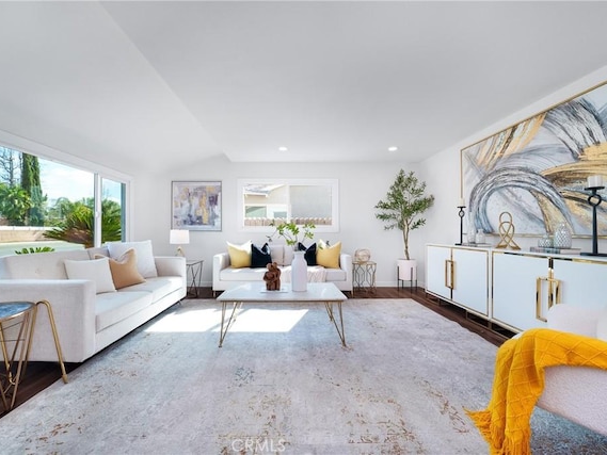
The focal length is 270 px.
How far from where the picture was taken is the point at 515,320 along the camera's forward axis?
2565mm

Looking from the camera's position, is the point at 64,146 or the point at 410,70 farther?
the point at 64,146

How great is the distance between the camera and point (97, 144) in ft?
11.2

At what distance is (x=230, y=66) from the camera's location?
7.13ft

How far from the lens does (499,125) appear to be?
10.7ft

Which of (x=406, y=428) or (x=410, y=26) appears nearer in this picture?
(x=406, y=428)

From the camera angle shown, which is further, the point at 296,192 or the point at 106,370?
the point at 296,192

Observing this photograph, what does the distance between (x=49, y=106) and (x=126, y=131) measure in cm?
95

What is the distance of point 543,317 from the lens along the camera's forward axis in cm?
232

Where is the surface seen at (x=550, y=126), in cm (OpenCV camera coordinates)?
(231, -95, 264)

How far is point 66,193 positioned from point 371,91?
3.74 meters

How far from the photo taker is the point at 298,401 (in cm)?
166

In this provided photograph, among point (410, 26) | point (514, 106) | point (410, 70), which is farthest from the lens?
point (514, 106)

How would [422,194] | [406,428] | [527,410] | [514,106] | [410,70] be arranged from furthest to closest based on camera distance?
[422,194] > [514,106] > [410,70] > [406,428] > [527,410]

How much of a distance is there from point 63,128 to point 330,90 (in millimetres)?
2890

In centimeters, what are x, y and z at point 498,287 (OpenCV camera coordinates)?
(193, 59, 278)

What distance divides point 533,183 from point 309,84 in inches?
96.3

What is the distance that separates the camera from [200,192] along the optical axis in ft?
16.5

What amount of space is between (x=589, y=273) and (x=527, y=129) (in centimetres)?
162

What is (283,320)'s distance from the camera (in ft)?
10.3

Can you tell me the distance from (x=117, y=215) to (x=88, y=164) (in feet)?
3.55

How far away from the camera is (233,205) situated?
5084 millimetres

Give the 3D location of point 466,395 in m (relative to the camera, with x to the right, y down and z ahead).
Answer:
(1.02, 1.07, 1.75)
